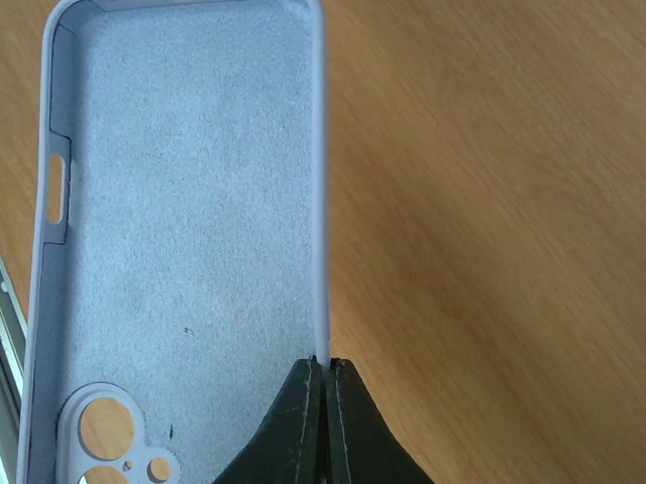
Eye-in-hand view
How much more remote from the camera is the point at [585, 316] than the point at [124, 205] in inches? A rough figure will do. 6 inches
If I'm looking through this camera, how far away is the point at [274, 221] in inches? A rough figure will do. 4 inches
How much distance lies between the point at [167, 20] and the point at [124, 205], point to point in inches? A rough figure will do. 2 inches
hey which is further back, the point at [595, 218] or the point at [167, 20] the point at [595, 218]
